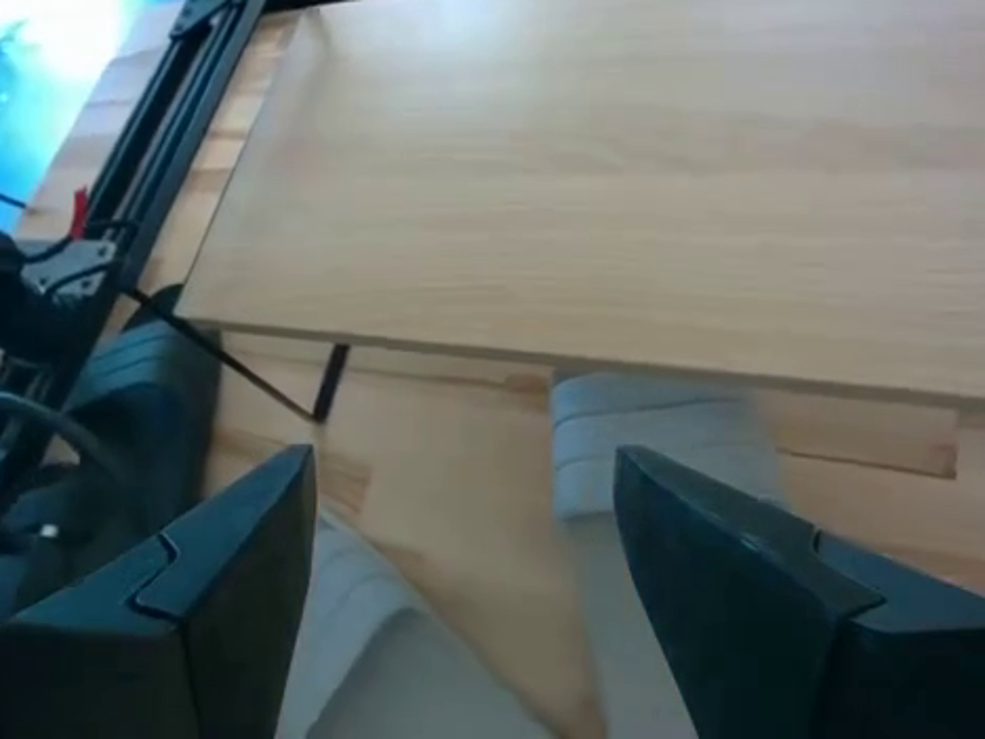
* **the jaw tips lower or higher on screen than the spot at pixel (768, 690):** Higher
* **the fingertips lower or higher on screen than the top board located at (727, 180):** Lower
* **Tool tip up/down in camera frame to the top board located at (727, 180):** Up
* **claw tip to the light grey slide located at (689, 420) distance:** 26.6 cm
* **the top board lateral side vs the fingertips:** Right
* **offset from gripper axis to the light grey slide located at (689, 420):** Right 12.4 cm, down 9.5 cm
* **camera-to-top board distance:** 24.8 cm
